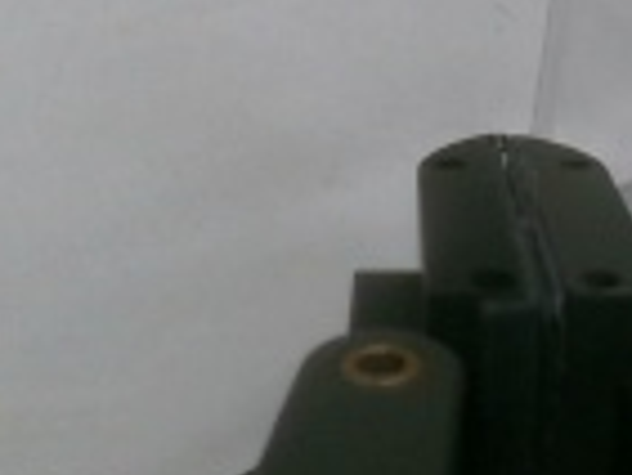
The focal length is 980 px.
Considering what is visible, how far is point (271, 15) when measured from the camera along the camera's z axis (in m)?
0.189

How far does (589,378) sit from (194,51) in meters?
0.120

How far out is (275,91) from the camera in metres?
0.178

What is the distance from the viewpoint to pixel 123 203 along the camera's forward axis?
16.6 centimetres

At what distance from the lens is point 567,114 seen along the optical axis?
170 mm

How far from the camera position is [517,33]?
18.3 centimetres

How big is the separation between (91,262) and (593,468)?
97mm

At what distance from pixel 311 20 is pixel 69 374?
0.081m

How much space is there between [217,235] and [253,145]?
1.9 cm

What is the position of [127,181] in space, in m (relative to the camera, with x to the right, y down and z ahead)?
(-0.031, -0.009, 0.169)

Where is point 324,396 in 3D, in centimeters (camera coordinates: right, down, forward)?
(0.1, 1.3, 7.8)

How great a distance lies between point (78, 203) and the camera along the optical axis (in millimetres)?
167

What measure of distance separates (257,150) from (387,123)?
0.023 m

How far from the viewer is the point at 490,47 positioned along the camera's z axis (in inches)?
7.12

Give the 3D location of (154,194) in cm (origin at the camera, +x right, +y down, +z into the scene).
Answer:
(-2.6, -0.7, 16.7)

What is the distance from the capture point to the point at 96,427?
0.468ft

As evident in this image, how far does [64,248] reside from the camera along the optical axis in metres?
0.162

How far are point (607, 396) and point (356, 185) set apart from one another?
0.277ft
